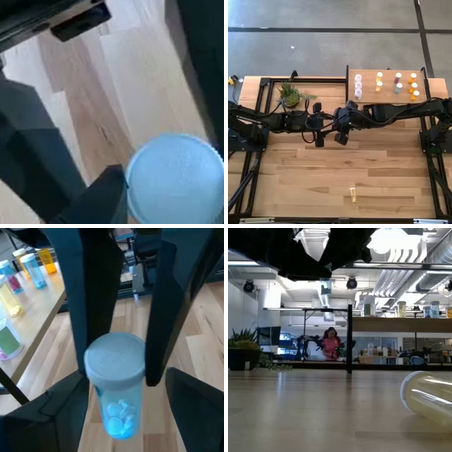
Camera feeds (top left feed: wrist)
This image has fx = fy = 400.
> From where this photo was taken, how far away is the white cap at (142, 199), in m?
0.10 metres.
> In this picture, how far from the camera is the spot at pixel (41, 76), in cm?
37 centimetres.
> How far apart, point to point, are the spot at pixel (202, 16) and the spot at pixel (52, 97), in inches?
10 inches.
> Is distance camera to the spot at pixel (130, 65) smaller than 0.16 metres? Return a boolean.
False
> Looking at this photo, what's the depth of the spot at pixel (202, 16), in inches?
5 inches.
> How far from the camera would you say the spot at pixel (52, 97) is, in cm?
36 centimetres.
